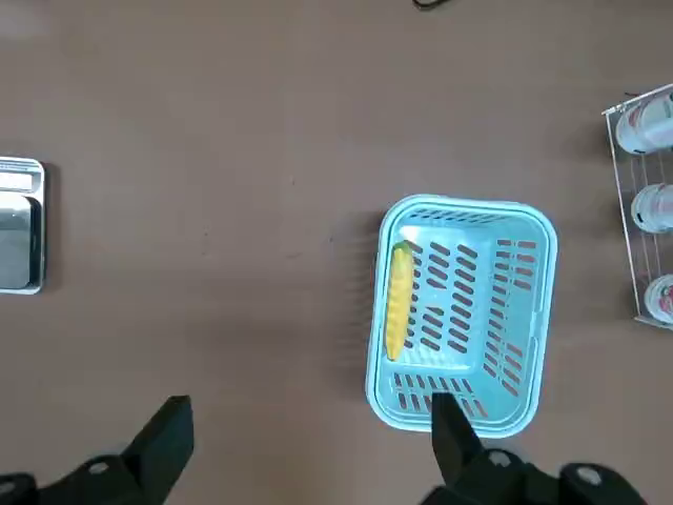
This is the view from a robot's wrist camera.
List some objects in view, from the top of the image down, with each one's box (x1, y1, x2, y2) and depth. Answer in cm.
1. white wire rack: [604, 84, 673, 330], 60.1 cm
2. white cup: [616, 92, 673, 155], 50.6 cm
3. silver metal tray: [0, 157, 45, 295], 60.4 cm
4. light blue plastic basket: [366, 195, 557, 438], 61.1 cm

